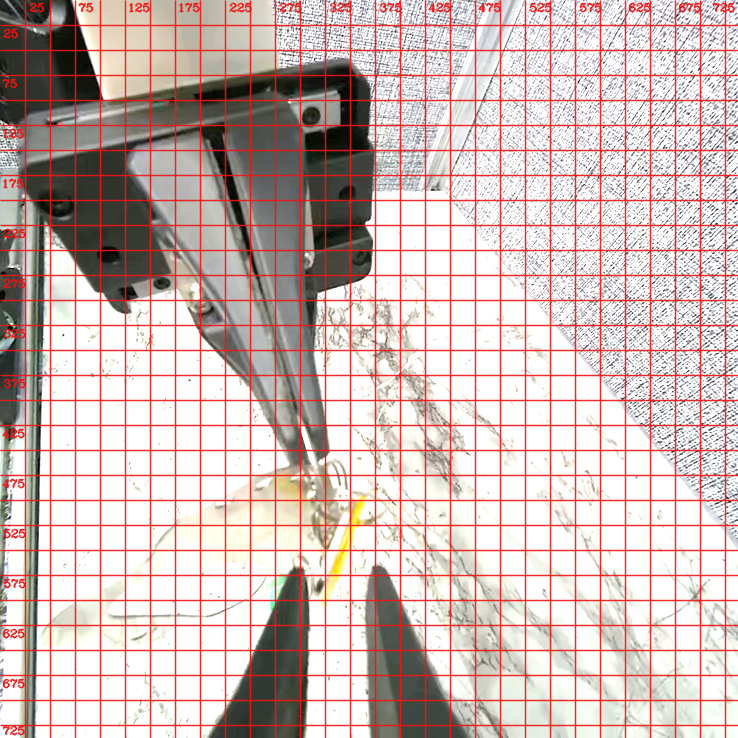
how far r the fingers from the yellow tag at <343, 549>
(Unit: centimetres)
Distance from the claw tips to the yellow tag at <343, 549> is estimated at 0.8cm.

